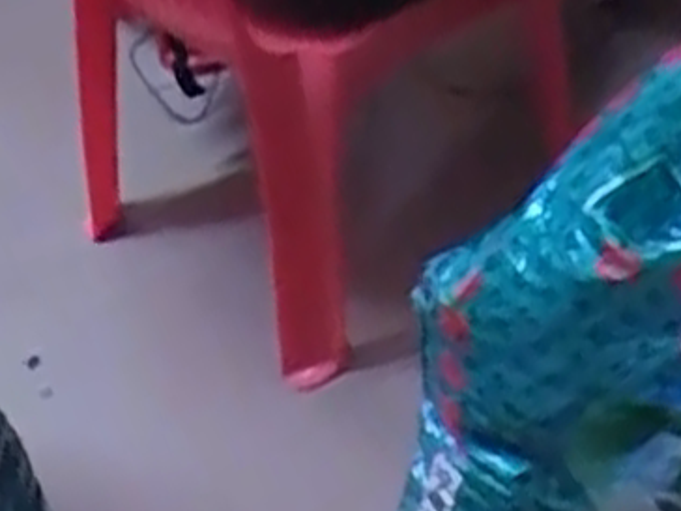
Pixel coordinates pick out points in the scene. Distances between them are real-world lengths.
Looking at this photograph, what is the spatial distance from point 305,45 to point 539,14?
34.5 centimetres

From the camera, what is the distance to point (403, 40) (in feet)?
3.769

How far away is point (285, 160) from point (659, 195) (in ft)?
1.189

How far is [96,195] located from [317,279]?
28.1 cm

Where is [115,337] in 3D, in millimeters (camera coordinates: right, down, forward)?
(-217, 80, 1284)

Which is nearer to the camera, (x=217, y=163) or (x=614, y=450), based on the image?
(x=614, y=450)

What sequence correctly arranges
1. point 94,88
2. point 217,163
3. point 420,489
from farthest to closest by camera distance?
1. point 217,163
2. point 94,88
3. point 420,489

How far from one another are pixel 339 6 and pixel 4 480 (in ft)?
1.459

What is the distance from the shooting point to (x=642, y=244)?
789 mm

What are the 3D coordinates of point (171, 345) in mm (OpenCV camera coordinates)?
(-173, 92, 1356)

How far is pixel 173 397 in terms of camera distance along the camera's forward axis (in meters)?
1.383

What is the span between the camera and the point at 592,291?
0.804 m

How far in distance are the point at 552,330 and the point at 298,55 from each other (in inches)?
13.32

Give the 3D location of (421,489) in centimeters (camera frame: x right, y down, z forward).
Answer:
(6.1, 17.6, 98.6)

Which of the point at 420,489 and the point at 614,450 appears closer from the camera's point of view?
the point at 614,450

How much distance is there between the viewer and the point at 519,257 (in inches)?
33.39

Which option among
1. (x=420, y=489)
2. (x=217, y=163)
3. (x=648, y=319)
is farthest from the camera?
(x=217, y=163)

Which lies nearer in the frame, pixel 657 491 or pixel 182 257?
pixel 657 491

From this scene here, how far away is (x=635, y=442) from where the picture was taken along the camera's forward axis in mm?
837

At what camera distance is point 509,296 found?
0.850 metres

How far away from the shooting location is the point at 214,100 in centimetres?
151.7

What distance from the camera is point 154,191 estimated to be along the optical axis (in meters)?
1.441

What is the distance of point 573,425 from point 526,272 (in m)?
0.104
